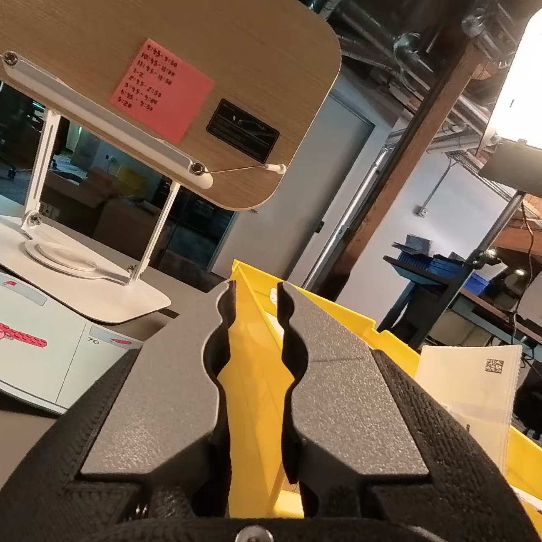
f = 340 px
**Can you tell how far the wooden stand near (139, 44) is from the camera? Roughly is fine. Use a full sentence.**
The wooden stand near (139, 44) is at a depth of 14 inches.

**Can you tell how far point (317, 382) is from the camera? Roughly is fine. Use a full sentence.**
Point (317, 382) is at a depth of 3 inches.

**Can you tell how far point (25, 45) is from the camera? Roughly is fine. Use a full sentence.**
Point (25, 45) is at a depth of 14 inches.

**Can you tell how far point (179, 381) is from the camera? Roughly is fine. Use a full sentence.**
Point (179, 381) is at a depth of 3 inches.

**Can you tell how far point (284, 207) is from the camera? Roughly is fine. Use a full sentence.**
Point (284, 207) is at a depth of 164 inches.

